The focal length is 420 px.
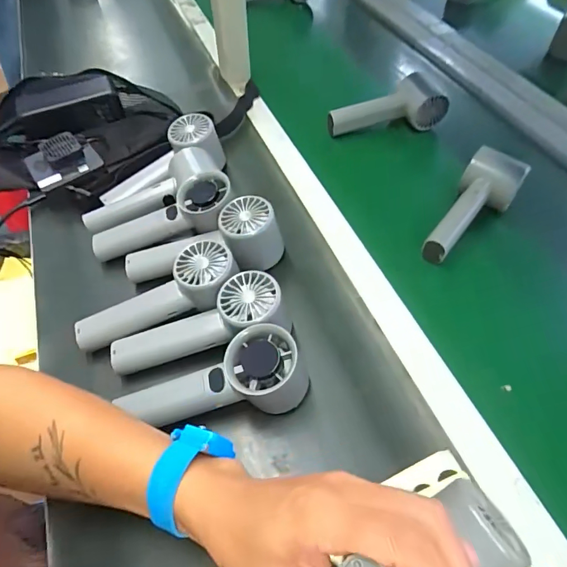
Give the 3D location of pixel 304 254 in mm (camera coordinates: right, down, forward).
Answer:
(23, -32, 452)

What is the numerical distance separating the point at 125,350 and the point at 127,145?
307 millimetres

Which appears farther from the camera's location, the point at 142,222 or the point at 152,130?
the point at 152,130

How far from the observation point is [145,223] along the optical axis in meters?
0.45

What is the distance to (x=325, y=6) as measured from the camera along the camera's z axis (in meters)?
0.86

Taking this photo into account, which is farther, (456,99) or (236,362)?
(456,99)

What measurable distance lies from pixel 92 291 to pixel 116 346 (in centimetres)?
11.3

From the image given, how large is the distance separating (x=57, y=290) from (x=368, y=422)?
13.90 inches

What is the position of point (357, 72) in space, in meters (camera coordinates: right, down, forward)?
(0.145, -0.417, 0.831)

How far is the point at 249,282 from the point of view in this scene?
1.196 feet

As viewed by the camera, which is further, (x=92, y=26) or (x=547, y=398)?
(x=92, y=26)

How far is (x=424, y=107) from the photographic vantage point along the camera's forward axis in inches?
21.57

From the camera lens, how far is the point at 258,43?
0.86 meters

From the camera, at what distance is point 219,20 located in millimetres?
603

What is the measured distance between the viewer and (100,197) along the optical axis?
1.589 ft

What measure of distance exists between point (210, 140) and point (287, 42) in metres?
0.50

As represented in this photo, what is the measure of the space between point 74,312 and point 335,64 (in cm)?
70.6

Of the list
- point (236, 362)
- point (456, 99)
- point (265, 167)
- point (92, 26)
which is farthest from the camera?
point (92, 26)

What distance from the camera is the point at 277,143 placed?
60.1 centimetres

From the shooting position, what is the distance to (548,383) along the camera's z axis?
73.7 cm

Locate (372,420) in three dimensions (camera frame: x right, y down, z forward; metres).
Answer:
(0.072, 0.111, 0.342)

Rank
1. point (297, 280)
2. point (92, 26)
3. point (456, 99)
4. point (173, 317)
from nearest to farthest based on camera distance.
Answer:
point (173, 317) < point (297, 280) < point (456, 99) < point (92, 26)

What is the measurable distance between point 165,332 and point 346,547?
256 mm
